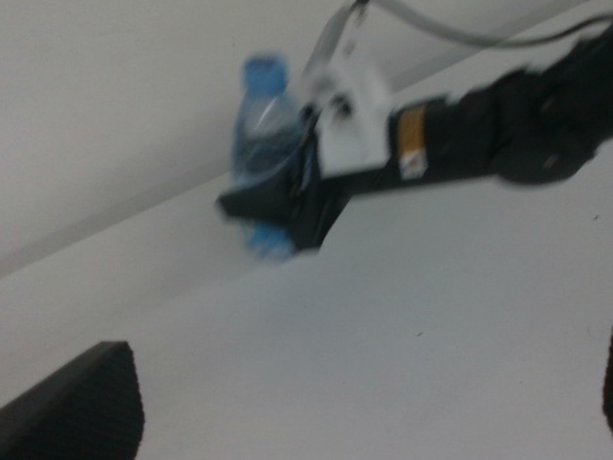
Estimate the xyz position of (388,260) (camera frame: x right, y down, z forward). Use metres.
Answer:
(0.076, 0.028, 0.552)

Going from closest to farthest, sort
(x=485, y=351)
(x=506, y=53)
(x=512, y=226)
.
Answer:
(x=485, y=351), (x=512, y=226), (x=506, y=53)

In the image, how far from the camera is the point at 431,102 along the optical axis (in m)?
0.393

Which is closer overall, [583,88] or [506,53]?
[583,88]

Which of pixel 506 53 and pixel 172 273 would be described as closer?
pixel 172 273

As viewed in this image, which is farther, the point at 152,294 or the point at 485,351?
the point at 152,294

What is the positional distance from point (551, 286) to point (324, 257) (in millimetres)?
206

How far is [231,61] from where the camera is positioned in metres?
0.642

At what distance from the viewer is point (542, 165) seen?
0.358 m

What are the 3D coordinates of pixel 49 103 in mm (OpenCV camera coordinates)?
(-234, -116, 568)

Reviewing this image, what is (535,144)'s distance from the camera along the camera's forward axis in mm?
350

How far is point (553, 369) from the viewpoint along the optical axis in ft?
1.517

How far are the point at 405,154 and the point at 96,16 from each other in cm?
32.1

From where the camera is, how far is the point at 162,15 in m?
0.574

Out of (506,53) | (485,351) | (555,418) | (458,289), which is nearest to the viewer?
(555,418)

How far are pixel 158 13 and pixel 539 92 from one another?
0.377 m

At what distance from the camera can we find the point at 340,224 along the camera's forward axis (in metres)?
0.590

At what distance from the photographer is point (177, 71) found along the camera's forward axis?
0.616 m

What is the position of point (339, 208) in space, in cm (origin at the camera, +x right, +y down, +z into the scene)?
(2.4, -1.5, 43.0)

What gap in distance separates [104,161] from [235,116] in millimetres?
148

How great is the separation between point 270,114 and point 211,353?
0.208 m

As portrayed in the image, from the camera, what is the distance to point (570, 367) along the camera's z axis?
463mm

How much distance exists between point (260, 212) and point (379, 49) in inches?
16.04
